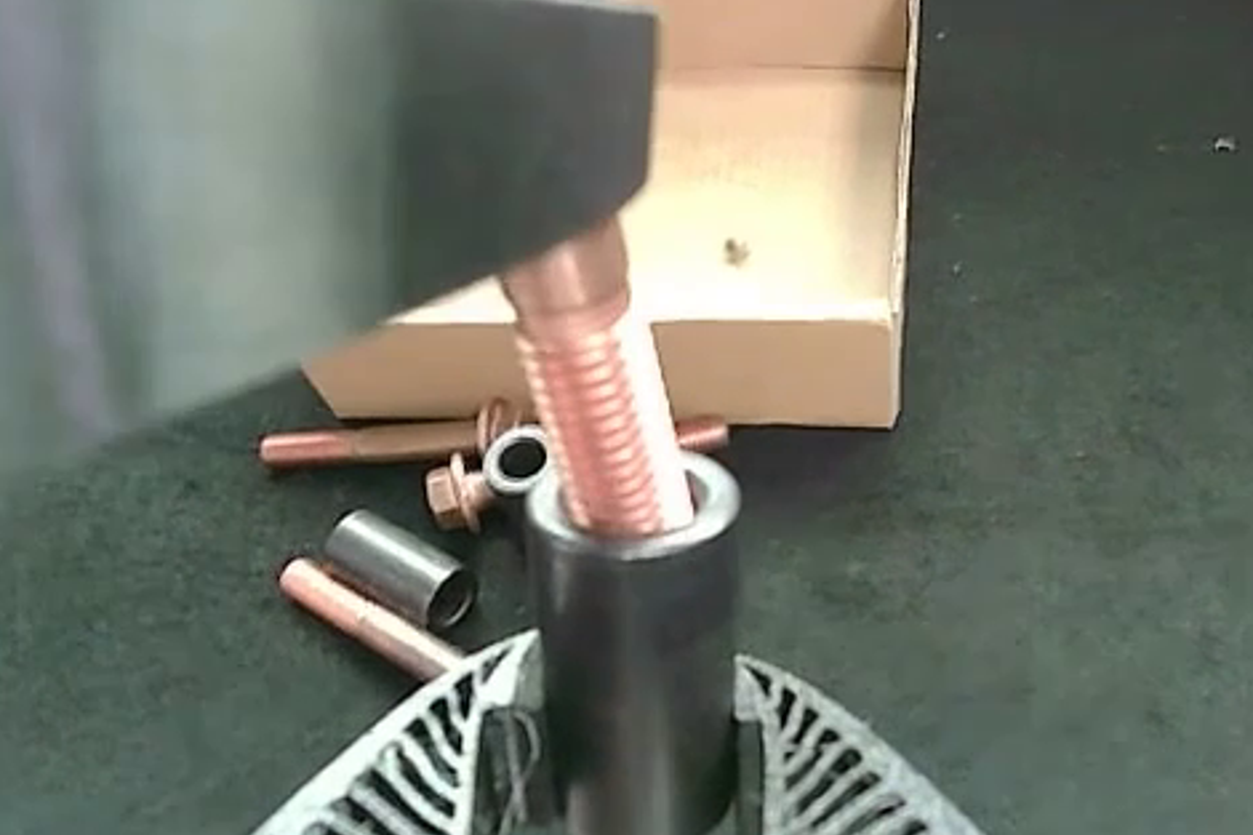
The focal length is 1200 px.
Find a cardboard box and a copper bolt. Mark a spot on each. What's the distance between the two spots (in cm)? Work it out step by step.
Cardboard box: at (766, 228), depth ~ 35.0 cm
Copper bolt: at (422, 441), depth ~ 30.9 cm
Difference across the image ~ 11.1 cm
Depth difference = 35.0 - 30.9 = 4.1 cm
Total distance = sqrt(difference across the image**2 + depth difference**2) = sqrt(11.1**2 + 4.1**2) = 11.8 cm
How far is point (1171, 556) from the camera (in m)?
0.272
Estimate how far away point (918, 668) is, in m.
0.264
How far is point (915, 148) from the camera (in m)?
0.362
